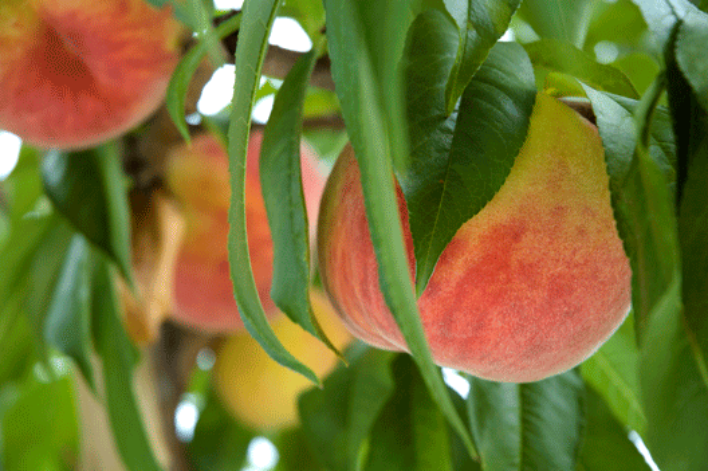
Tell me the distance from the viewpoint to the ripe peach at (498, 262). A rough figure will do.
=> Approximately 25 cm.
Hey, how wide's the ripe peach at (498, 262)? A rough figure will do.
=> Approximately 7 cm.
